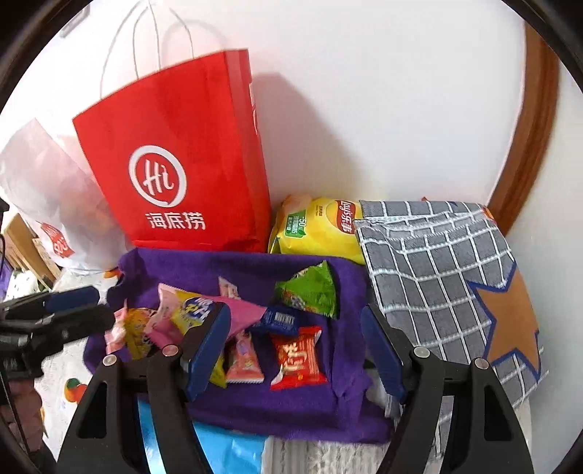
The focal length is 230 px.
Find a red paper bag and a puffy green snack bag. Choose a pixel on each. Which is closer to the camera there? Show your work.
Red paper bag: at (171, 147), depth ≈ 18.3 cm
Puffy green snack bag: at (310, 290), depth ≈ 22.9 cm
Comparison: 18.3 < 22.9
Closer: red paper bag
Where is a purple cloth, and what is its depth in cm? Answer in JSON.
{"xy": [335, 410], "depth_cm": 17.6}
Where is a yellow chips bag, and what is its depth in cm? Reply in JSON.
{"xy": [310, 226], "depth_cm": 30.4}
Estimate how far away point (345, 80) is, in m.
0.227
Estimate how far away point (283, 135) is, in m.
0.290
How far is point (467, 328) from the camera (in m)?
0.204
